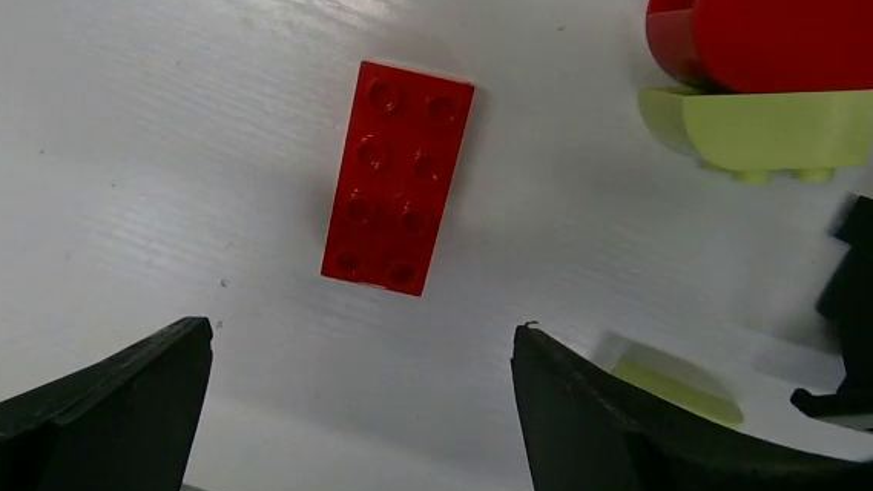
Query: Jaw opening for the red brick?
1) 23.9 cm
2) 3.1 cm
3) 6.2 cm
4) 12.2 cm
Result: 2
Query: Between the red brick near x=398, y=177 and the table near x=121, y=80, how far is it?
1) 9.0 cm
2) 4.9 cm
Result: 1
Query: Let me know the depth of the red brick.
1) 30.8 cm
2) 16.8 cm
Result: 2
